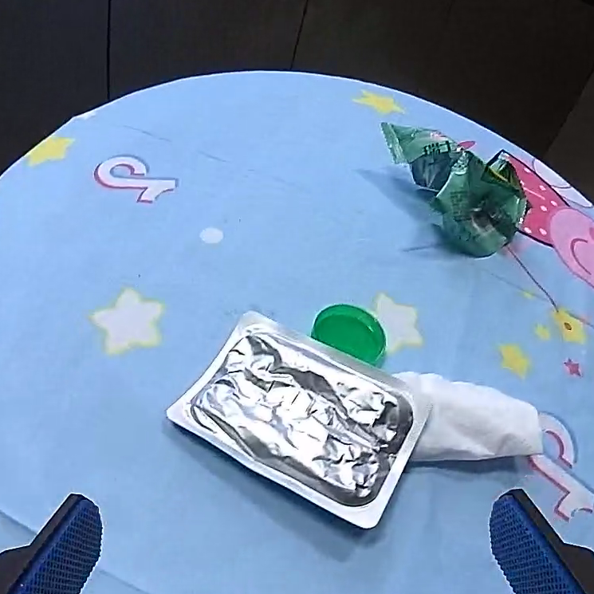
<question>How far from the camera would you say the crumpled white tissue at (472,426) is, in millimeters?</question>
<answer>Approximately 214 millimeters</answer>
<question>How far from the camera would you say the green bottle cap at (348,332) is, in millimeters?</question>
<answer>Approximately 245 millimeters</answer>
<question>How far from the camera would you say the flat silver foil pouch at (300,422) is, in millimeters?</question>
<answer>Approximately 200 millimeters</answer>
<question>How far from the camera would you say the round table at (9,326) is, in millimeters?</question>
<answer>Approximately 210 millimeters</answer>
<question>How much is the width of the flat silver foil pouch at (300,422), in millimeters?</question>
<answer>Approximately 63 millimeters</answer>
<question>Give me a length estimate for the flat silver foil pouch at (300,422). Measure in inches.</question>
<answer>Approximately 3.8 inches</answer>
